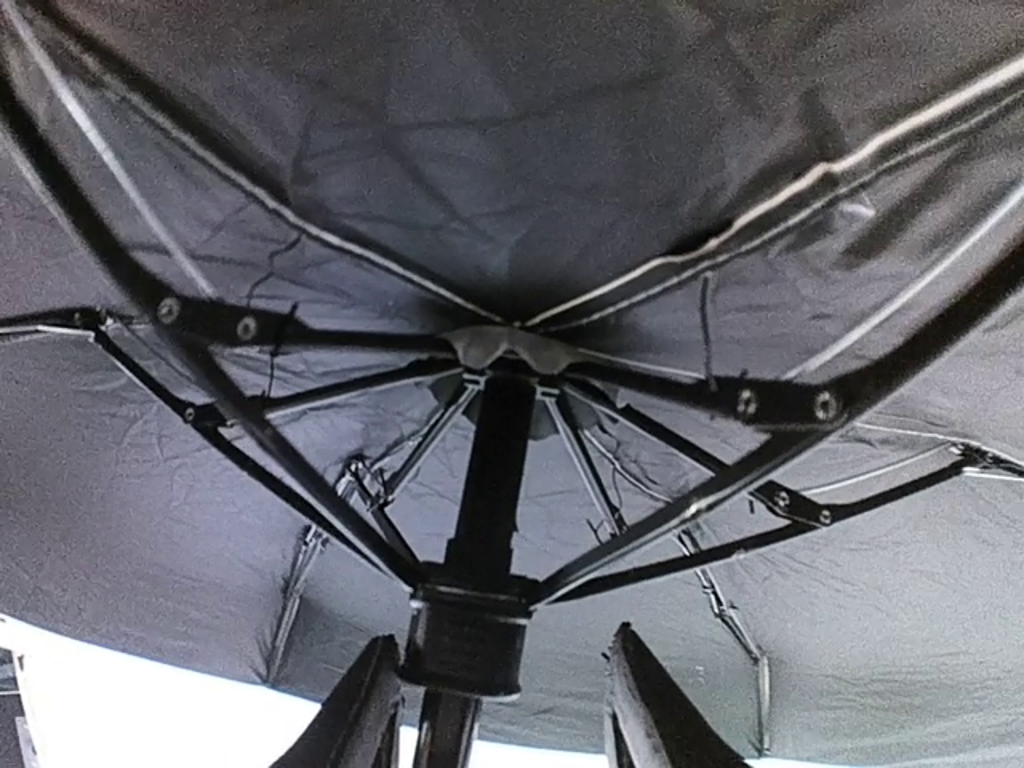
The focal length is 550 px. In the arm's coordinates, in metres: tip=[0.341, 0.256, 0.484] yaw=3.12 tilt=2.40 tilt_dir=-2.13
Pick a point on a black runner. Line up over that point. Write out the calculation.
Black runner: pixel (466, 632)
Spot straight below the gripper: (505, 659)
Gap right in the picture ≈ -0.004 m
Gap up in the picture ≈ -0.003 m
Picture right, in the arm's axes = (cos(yaw), sin(yaw)) = (cos(3.12), sin(3.12)) = (-1.000, 0.022)
Picture up, in the arm's axes = (-sin(yaw), cos(yaw)) = (-0.022, -1.000)
Move = gap right * picture right + gap up * picture up = -0.004 * (-1.000, 0.022) + (-0.003) * (-0.022, -1.000) = (0.004, 0.003) m
Goal = tip + move = (0.341, 0.256) + (0.004, 0.003) = (0.345, 0.259) m
Distance to move = sqrt(0.004^2 + 0.003^2) = 0.005 m
Lined up already (within 0.02 m)? 0.005 < 0.02, so yes
